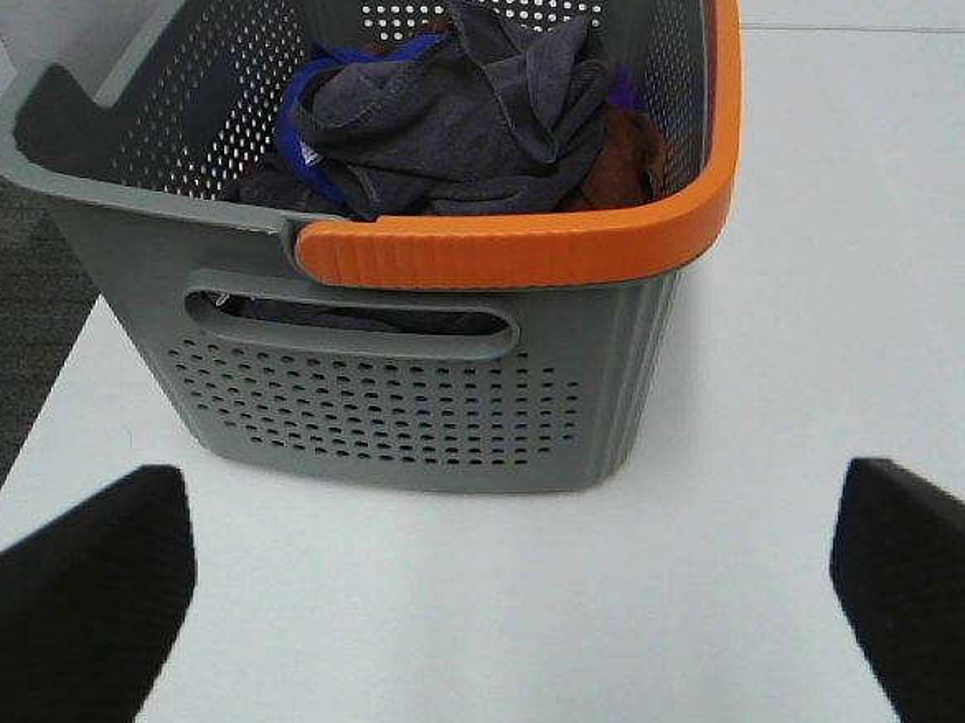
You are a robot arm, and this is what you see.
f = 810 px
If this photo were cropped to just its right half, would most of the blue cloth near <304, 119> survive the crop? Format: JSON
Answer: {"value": "no"}
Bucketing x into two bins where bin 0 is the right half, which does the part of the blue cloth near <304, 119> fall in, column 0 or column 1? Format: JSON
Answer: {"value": "column 1"}
